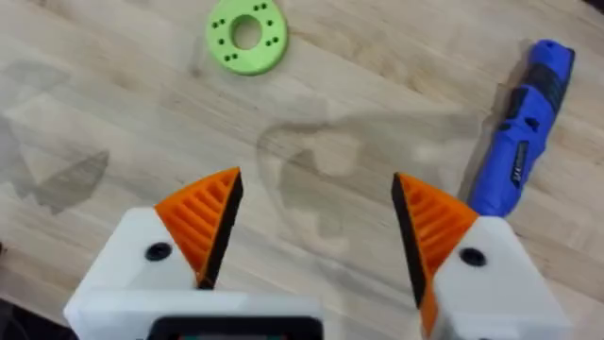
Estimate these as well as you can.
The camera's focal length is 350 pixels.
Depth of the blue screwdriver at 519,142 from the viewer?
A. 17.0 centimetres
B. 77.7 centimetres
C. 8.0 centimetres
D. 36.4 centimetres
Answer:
D
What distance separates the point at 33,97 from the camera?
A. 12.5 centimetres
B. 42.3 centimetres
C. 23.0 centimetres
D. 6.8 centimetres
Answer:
B
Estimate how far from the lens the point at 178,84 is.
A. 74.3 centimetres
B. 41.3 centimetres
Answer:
B
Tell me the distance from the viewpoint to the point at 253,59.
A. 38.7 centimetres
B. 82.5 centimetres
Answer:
A
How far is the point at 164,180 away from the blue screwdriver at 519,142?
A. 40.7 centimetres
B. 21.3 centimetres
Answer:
A
